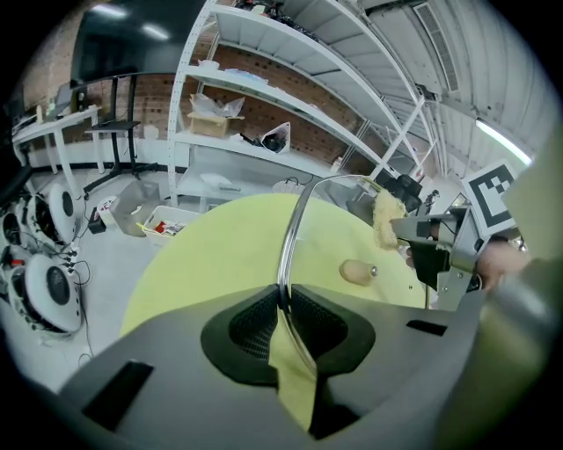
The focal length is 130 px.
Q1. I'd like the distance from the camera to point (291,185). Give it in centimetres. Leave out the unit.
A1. 122.2

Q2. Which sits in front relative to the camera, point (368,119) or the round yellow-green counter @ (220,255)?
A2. round yellow-green counter @ (220,255)

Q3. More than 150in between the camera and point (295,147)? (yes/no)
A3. no

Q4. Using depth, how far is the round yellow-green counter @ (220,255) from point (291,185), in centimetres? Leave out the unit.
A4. 114.7

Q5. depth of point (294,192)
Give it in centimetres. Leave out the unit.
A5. 128.6

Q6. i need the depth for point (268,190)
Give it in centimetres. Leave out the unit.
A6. 139.2

